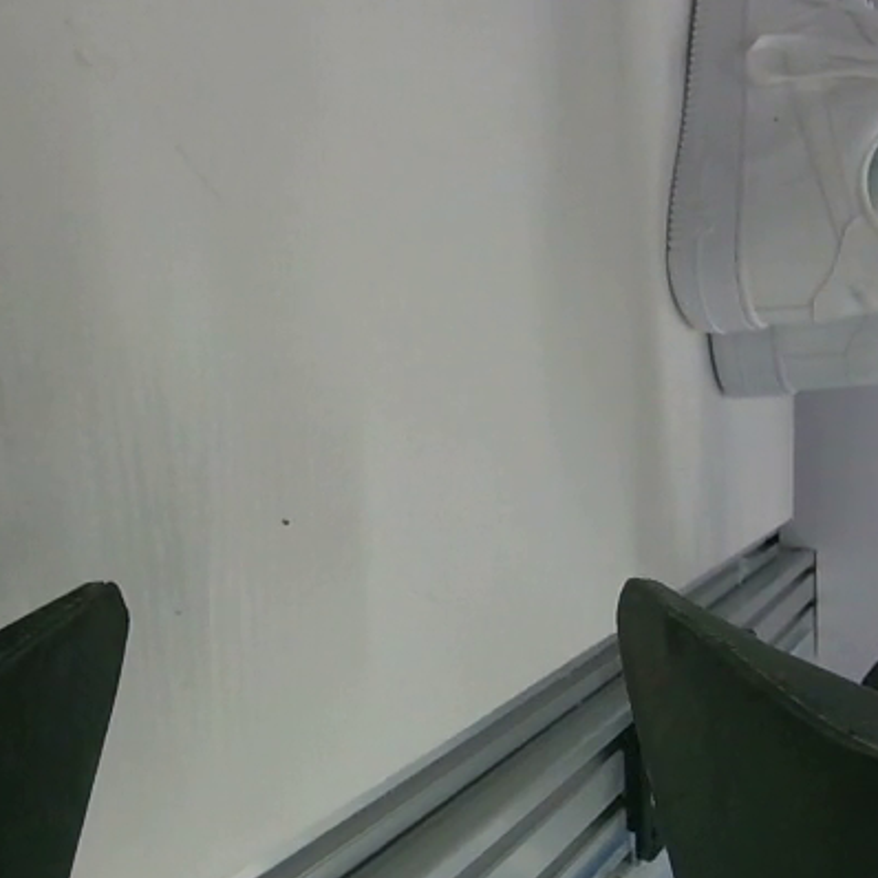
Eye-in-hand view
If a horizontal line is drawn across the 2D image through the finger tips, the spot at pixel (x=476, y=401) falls above it.
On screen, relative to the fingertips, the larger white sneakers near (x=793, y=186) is higher.
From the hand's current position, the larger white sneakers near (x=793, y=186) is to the right.
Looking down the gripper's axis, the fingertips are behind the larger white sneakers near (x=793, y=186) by 11.8 inches.
